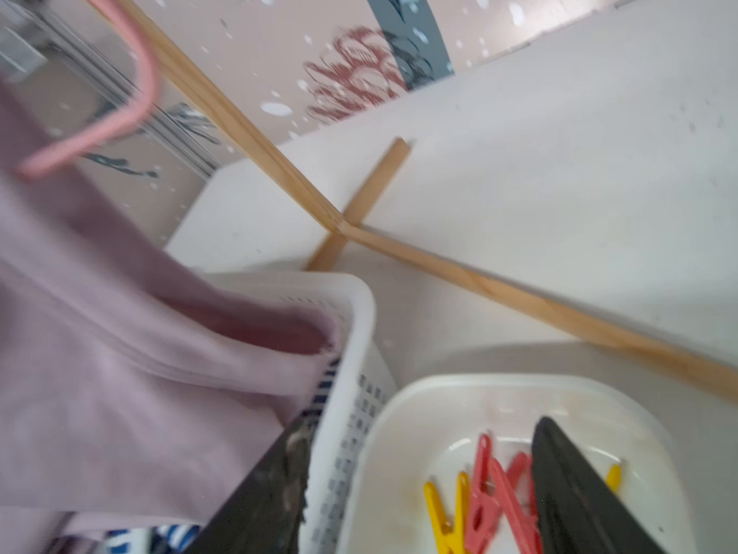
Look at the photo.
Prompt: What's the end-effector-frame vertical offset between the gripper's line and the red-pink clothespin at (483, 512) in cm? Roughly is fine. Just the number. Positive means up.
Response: -14

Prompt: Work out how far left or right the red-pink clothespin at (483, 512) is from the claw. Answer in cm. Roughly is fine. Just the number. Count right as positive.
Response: 4

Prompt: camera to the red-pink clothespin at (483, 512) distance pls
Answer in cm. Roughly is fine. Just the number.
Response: 21

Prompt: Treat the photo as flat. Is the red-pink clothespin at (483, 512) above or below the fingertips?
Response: below

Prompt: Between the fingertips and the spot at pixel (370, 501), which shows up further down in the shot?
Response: the spot at pixel (370, 501)

